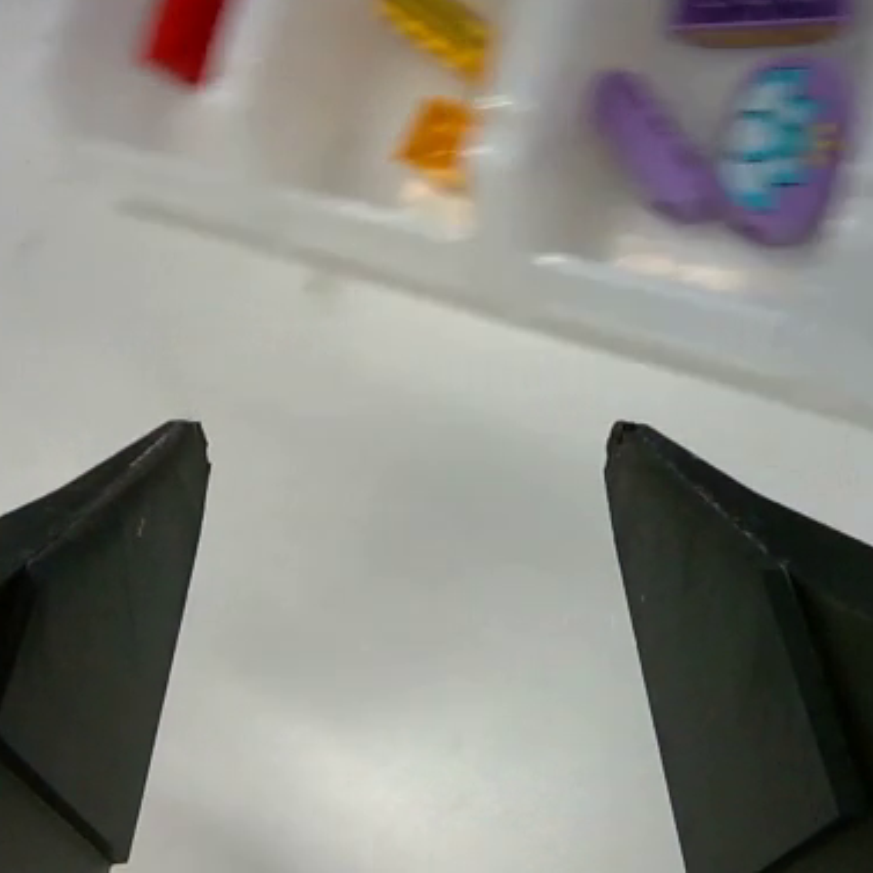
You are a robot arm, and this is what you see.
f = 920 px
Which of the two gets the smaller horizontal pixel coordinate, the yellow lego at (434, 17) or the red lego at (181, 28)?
The red lego
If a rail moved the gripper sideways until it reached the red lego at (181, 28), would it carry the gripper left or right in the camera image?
Left
